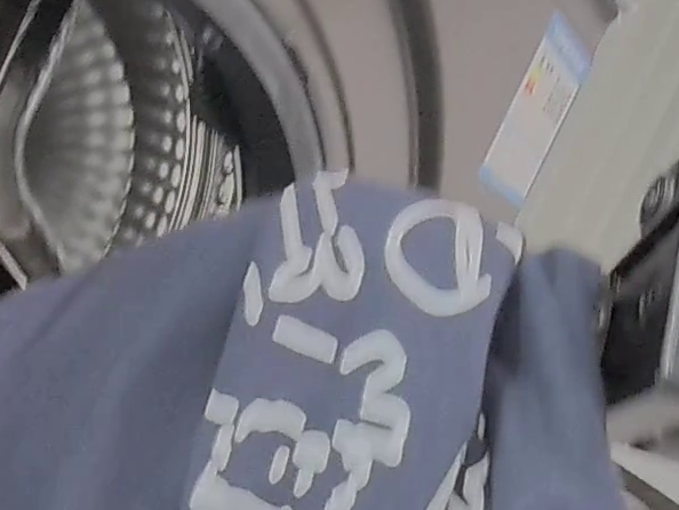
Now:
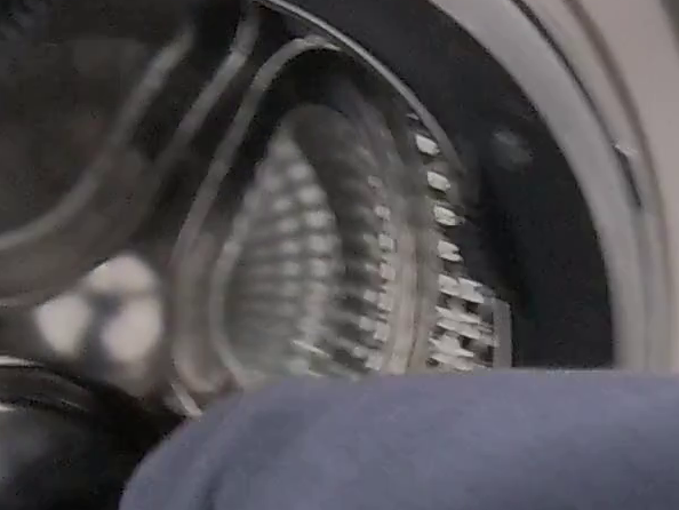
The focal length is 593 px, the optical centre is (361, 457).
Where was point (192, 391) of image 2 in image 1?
[2, 238]
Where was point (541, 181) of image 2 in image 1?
[229, 65]
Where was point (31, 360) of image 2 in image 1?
out of view
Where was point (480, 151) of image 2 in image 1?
[192, 42]
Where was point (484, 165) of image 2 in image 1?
[196, 51]
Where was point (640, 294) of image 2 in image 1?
[310, 145]
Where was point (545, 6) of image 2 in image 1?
out of view
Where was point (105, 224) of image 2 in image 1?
out of view
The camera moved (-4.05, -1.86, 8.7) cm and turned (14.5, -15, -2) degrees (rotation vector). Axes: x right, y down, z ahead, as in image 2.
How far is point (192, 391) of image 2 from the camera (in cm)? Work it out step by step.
Match in image 1: (2, 238)
Lens distortion: too large to triangulate
Estimated depth ≈ 41.4 cm
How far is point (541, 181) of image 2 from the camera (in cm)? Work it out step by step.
Match in image 1: (229, 65)
Lens distortion: too large to triangulate
Estimated depth ≈ 16.0 cm
